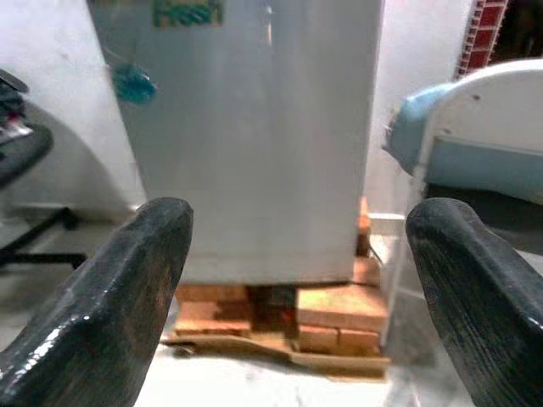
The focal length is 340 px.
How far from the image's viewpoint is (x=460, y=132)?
0.60 meters

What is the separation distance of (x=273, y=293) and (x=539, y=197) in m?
0.69

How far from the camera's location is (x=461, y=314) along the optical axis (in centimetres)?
7.7

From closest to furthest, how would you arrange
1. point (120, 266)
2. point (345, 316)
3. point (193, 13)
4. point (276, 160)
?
point (120, 266) < point (193, 13) < point (276, 160) < point (345, 316)

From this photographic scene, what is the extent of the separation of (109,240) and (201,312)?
910 mm

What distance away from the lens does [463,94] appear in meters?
0.54

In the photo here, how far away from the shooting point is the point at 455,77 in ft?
3.01

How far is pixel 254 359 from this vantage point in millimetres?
882

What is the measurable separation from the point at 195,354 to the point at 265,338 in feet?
0.61

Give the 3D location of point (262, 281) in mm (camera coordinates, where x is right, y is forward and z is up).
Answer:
(-21, 822, -195)

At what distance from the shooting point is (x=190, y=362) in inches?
34.75

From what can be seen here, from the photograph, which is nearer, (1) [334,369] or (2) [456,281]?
(2) [456,281]

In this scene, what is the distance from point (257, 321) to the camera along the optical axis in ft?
3.12

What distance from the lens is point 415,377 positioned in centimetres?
82.9

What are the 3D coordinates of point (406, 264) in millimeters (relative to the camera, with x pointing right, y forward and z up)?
(329, 833, -159)

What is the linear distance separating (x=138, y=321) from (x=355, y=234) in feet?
2.37

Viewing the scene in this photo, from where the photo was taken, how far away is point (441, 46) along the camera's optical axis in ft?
2.91

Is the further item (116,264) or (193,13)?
(193,13)

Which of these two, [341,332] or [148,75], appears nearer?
[148,75]

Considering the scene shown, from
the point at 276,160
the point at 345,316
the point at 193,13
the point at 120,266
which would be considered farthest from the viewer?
the point at 345,316

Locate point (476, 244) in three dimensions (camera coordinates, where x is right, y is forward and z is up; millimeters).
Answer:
(42, 71, -9)

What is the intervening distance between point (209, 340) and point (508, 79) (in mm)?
826

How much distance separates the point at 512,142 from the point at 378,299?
16.94 inches
